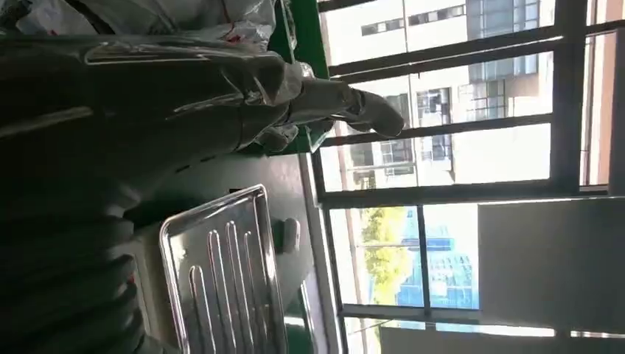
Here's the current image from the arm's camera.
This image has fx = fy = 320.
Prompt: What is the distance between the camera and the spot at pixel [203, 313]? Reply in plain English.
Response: The spot at pixel [203, 313] sits about 0.35 m away.

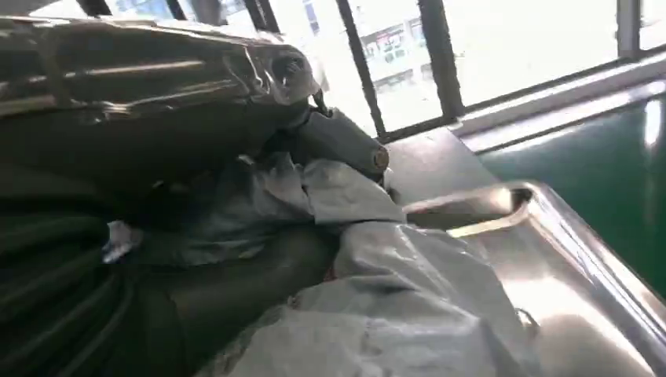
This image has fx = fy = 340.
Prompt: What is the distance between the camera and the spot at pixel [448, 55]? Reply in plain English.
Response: The spot at pixel [448, 55] sits about 1.77 m away.

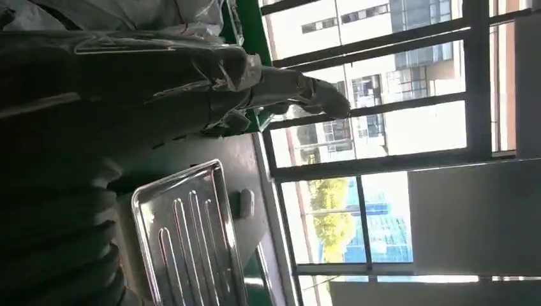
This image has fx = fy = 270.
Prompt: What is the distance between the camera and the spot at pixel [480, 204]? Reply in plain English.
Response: The spot at pixel [480, 204] sits about 1.63 m away.

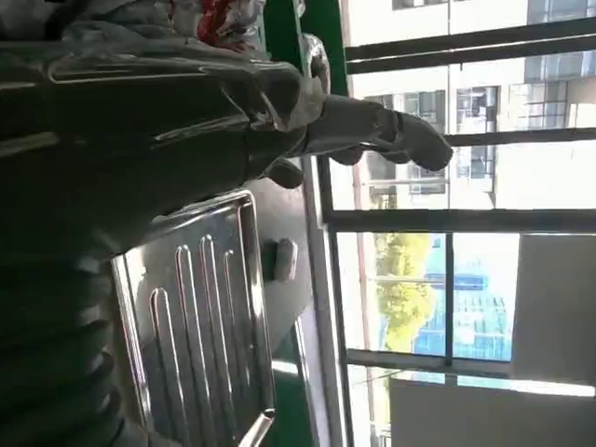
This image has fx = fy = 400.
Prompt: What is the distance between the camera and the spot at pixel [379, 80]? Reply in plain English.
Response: The spot at pixel [379, 80] sits about 2.23 m away.

